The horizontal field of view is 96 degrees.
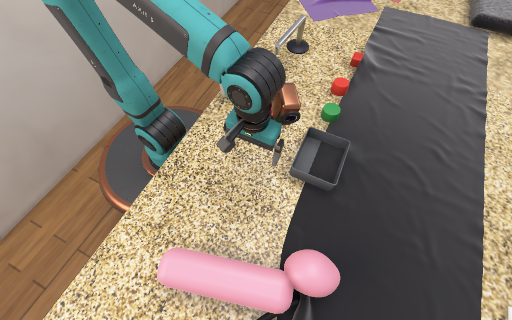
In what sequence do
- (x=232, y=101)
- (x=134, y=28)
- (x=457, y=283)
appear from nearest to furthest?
(x=232, y=101) → (x=457, y=283) → (x=134, y=28)

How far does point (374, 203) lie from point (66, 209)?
1.606 m

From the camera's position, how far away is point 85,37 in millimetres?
544

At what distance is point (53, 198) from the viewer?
138.8 cm

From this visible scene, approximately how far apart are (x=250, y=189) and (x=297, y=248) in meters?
0.198

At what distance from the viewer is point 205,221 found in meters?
0.613

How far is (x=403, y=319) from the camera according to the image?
0.512 meters

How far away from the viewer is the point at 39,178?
4.353ft

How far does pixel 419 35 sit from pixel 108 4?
63.30 inches

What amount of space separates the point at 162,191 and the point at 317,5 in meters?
1.133

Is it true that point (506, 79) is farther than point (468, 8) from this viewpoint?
No

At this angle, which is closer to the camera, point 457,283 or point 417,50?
point 457,283

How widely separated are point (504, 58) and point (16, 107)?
2.174m

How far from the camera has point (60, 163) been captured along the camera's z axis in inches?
55.35

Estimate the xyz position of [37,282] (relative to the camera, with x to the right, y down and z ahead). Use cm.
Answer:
(-109.6, 61.4, 116.9)

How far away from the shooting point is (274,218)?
620 millimetres

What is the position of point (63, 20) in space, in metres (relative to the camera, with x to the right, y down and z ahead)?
(-0.428, -0.310, 0.518)

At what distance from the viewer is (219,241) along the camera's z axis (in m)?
0.589

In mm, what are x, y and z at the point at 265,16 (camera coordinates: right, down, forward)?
(97, -1464, 2379)

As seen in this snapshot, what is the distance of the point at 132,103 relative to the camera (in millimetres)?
689

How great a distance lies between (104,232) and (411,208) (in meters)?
1.452

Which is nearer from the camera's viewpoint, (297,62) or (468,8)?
(297,62)

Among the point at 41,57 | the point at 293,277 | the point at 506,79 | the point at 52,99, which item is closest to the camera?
the point at 293,277
